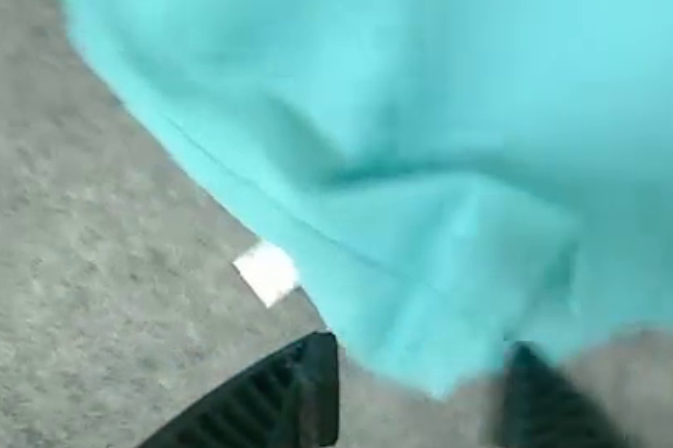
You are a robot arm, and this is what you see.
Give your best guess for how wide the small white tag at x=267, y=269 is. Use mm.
That'd be about 15 millimetres.

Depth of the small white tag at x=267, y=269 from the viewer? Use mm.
Estimated at 225 millimetres.

